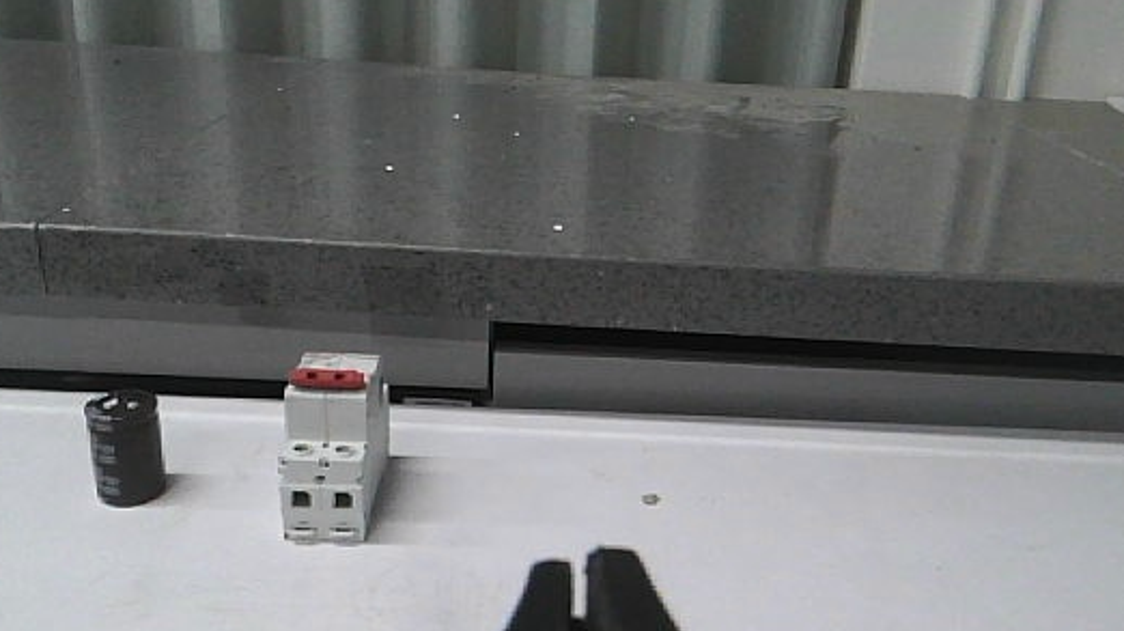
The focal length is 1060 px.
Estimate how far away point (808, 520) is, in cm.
50.8
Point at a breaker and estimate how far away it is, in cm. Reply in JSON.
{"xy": [332, 459], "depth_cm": 45.1}
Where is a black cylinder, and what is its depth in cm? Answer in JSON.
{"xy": [121, 416], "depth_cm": 46.9}
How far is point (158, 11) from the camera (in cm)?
107.6
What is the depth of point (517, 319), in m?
0.561
